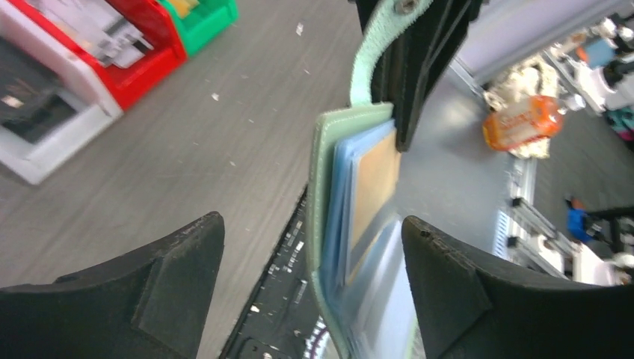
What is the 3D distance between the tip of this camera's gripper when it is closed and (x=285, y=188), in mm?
361

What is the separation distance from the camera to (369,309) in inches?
5.57

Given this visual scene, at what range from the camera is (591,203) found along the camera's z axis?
3.205 meters

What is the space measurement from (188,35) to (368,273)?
1.388 ft

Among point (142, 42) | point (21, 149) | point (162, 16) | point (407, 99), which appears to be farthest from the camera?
point (142, 42)

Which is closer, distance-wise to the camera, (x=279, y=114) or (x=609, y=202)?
(x=279, y=114)

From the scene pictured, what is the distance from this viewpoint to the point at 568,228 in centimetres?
281.9

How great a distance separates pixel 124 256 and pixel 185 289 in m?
0.022

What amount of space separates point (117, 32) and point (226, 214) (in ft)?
0.893

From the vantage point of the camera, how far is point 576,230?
2842 millimetres

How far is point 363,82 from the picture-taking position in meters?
0.141

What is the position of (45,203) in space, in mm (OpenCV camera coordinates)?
(-298, 24, 351)

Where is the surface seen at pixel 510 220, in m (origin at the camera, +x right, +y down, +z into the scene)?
(0.483, 0.096, 0.800)

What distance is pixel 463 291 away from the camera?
0.087 meters

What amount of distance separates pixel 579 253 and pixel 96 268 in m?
1.108

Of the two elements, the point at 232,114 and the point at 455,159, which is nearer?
the point at 232,114

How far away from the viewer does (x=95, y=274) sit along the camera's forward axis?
7.8 cm

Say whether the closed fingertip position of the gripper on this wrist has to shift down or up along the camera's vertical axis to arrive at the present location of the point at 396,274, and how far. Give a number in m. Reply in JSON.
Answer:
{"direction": "down", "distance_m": 0.032}

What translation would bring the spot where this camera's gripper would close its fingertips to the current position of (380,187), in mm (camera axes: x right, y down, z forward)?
(32, -15, 1)

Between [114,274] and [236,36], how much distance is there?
20.91 inches

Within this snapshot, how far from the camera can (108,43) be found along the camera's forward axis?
1.317 feet

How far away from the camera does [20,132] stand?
13.84 inches

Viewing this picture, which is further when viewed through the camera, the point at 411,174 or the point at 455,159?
the point at 455,159

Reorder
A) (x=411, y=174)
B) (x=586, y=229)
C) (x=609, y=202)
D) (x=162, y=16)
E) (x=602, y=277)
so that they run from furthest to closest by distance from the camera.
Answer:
(x=609, y=202) → (x=586, y=229) → (x=602, y=277) → (x=411, y=174) → (x=162, y=16)

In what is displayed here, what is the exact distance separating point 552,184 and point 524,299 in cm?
352.9

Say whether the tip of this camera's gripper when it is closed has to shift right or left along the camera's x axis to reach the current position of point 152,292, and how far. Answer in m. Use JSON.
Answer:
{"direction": "left", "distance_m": 0.041}

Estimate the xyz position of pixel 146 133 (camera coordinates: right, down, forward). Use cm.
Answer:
(-22.3, -6.3, 42.3)
